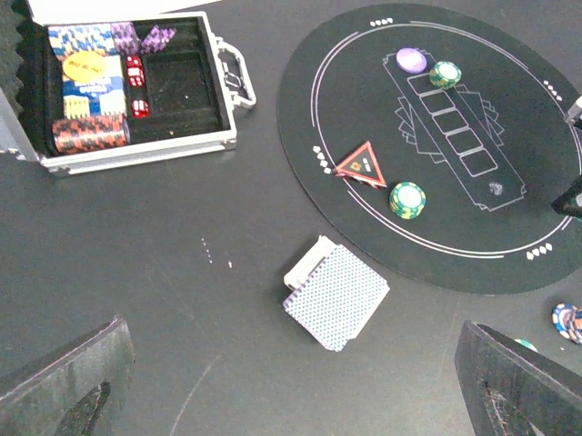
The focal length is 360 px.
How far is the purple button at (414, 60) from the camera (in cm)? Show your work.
Physical size ~ 4.7 cm
Edges: (396, 60), (426, 60)
Apparent size = 426 - 396 = 30 px
Depth = focal length * physical size / apparent size = 360 * 4.7 / 30 = 56.4 cm
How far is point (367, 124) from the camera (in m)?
0.478
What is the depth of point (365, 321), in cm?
35.7
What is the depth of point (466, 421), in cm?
34.8
